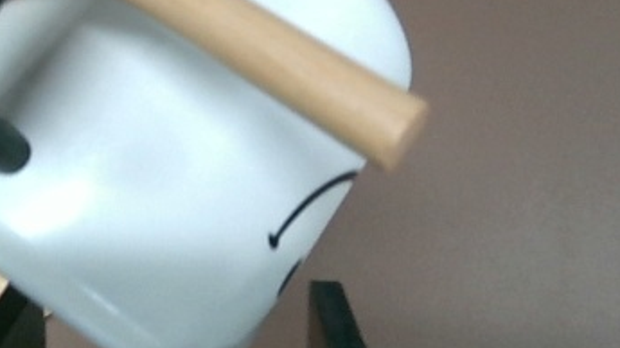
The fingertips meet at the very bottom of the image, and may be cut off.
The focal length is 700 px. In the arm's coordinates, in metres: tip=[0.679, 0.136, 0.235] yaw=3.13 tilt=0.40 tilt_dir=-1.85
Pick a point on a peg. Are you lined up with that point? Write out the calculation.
Peg: at (248, 40)
Where the gripper would land: (174, 336)
Gap right in the picture ≈ 0.005 m
Gap up in the picture ≈ 0.044 m
Picture right, in the arm's axes = (cos(yaw), sin(yaw)) = (cos(3.13), sin(3.13)) = (-1.000, 0.012)
Picture up, in the arm's axes = (-sin(yaw), cos(yaw)) = (-0.012, -1.000)
Move = gap right × picture right + gap up × picture up = 0.005 × (-1.000, 0.012) + 0.044 × (-0.012, -1.000) = (-0.006, -0.044) m
Target = tip + move = (0.679, 0.136) + (-0.006, -0.044) = (0.673, 0.092) m
Distance to move = √((-0.006)² + (-0.044)²) = 0.044 m
Lined up (within 0.02 m)? 0.044 ≥ 0.02, so no
